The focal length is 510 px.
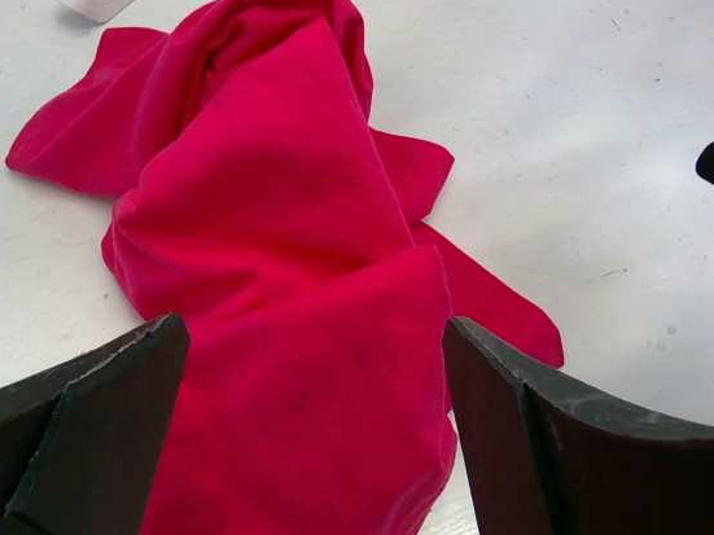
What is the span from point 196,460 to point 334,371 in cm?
7.3

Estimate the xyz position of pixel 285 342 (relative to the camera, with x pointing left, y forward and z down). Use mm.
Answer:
(31, 220, 33)

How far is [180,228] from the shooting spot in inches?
9.42

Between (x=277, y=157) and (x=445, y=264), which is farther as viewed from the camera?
(x=445, y=264)

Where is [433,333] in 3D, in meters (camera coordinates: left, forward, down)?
(-0.032, 0.217, 0.028)

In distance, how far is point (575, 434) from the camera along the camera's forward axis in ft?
0.232

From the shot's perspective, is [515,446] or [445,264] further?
[445,264]

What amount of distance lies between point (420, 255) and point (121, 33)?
0.296m

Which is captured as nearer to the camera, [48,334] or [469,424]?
[469,424]

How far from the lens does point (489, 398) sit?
4.29 inches

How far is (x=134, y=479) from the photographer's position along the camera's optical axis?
11.2 centimetres

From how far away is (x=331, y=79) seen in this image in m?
0.232

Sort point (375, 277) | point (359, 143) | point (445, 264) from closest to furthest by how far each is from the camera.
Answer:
point (375, 277) < point (359, 143) < point (445, 264)

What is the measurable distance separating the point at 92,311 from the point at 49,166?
0.095 m

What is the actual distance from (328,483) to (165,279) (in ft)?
0.407

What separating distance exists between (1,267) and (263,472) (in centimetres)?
20.5

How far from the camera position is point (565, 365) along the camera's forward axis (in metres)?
0.323

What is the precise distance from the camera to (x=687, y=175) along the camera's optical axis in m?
0.410

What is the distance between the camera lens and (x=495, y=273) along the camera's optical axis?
0.343 metres

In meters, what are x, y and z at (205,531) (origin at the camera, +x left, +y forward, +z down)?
(0.065, 0.212, 0.113)

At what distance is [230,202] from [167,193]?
29mm

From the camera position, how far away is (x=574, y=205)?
37.9cm

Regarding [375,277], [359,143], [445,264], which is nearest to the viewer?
[375,277]
